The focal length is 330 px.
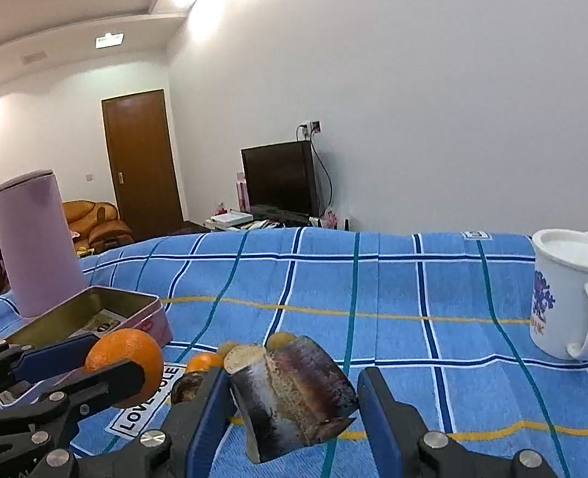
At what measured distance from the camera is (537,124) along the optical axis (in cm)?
89.8

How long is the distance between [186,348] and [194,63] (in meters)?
3.69

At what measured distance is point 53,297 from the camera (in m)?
0.41

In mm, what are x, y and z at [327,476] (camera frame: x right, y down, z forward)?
(20, 134, 155)

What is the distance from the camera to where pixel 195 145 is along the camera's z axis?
3.60 metres

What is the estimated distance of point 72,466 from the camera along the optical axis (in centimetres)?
5.3

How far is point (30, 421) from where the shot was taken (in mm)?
80

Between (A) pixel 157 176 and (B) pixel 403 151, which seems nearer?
(B) pixel 403 151

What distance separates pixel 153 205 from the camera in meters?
4.26

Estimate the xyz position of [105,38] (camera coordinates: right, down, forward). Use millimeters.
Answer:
(-2257, -2574, 3075)

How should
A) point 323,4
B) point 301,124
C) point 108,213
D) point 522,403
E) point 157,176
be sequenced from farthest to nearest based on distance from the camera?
point 157,176, point 108,213, point 301,124, point 323,4, point 522,403

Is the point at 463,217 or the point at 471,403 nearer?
the point at 471,403

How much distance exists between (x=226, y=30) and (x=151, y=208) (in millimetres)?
2621

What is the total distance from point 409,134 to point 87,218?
352.9 centimetres

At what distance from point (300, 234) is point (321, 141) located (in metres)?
1.57

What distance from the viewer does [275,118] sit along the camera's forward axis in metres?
2.21

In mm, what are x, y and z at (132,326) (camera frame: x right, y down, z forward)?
(-153, 78, 281)

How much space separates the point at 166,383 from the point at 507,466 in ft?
0.87

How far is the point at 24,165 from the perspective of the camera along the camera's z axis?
124.43 inches

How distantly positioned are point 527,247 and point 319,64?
173.8cm

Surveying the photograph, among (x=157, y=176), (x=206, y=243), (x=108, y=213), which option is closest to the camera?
(x=206, y=243)

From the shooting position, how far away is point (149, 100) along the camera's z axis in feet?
13.09

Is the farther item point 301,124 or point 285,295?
point 301,124
